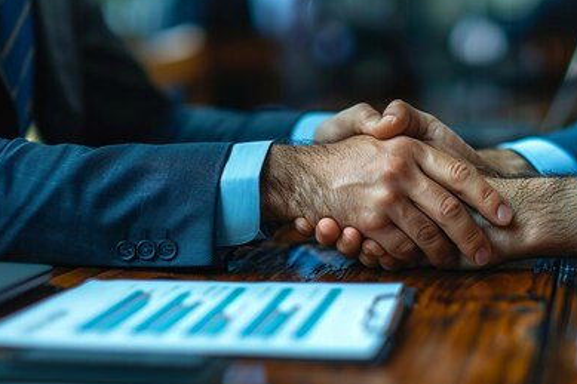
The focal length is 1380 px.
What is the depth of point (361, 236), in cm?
110.5
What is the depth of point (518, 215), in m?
1.098
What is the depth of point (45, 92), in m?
1.473
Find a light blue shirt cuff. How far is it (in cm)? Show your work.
Position in the image: (241, 194)
Endpoints: (232, 245), (249, 143)
Span in the image = sqrt((249 - 232)^2 + (245 - 143)^2) = 103 px
Real span ≈ 8.2 cm
Distance from the camera = focal length * real span / span in the image = 1380 * 8.2 / 103 = 109.9 cm
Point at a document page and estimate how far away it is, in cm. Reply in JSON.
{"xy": [208, 319], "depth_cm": 90.4}
